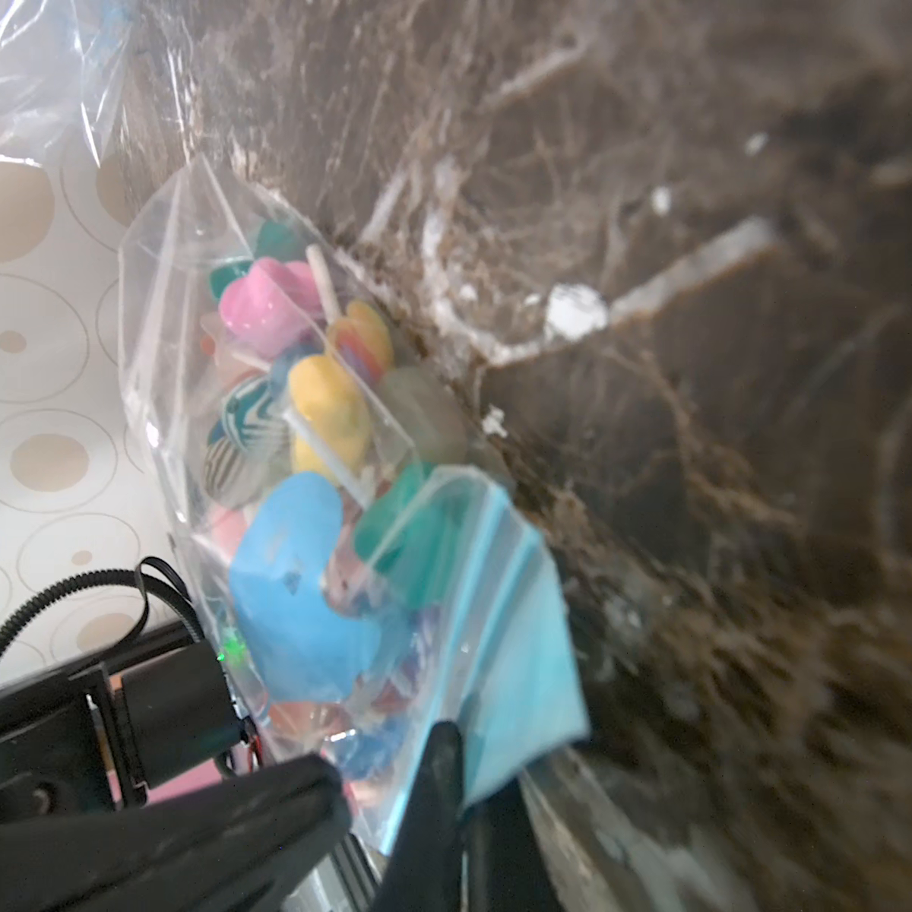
Along the direction of approach, how far does the ziploc bag near (23, 61) lie ahead of the tips in centimeters? Digits only.
Answer:
18.3
To get the tool pointing straight at the ziploc bag near (23, 61), which way do I go and by how much in centimeters?
Answer:
17.8 left, 12.7 up
